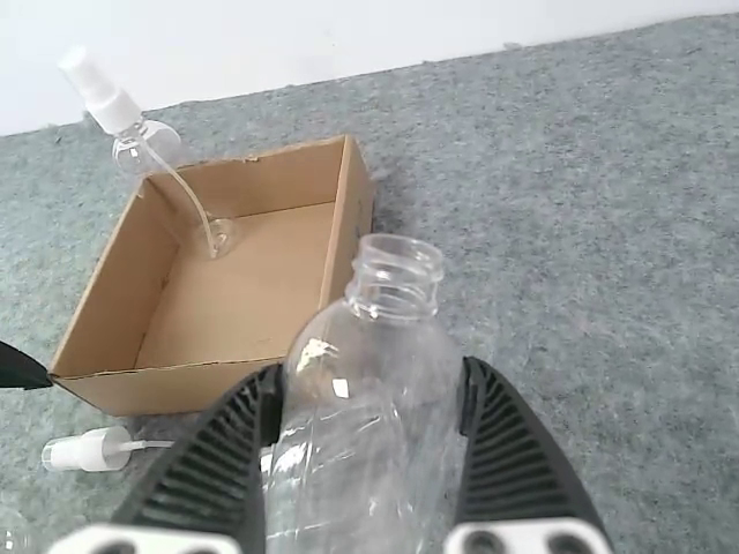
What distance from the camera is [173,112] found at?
52.2 cm

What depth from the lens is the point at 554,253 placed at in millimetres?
291

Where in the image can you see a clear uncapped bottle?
(370, 404)

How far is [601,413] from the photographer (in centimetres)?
23.4

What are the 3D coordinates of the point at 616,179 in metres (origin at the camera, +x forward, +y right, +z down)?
(0.308, 0.147, -0.056)

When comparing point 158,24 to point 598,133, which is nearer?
point 598,133

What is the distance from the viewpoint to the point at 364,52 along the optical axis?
0.466 m

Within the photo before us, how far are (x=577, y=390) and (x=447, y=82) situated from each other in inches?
10.29

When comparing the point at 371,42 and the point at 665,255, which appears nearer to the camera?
the point at 665,255

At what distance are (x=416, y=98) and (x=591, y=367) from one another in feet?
0.821

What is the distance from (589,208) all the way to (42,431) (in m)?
0.360

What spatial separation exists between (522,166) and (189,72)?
344mm

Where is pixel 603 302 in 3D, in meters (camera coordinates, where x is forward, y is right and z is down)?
(0.265, 0.120, 0.014)

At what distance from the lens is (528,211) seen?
31.4 centimetres

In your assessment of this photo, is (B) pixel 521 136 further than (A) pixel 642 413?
Yes

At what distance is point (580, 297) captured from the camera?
271 mm

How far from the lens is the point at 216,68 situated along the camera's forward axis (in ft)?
1.644

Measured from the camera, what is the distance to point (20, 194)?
49.1 centimetres
